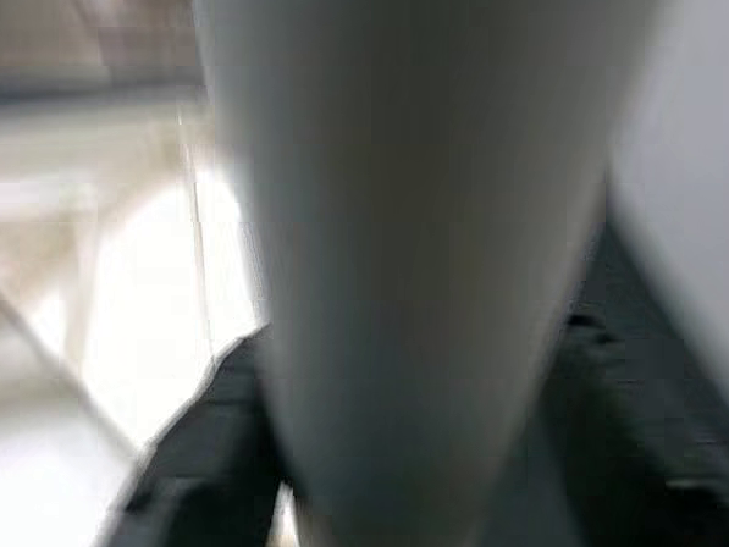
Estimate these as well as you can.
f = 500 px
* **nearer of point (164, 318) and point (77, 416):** Point (77, 416)
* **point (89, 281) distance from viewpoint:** 34.5cm
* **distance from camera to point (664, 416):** 6.0cm
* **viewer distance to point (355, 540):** 7.1cm
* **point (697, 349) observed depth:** 33.2cm
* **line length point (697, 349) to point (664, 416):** 33.4cm
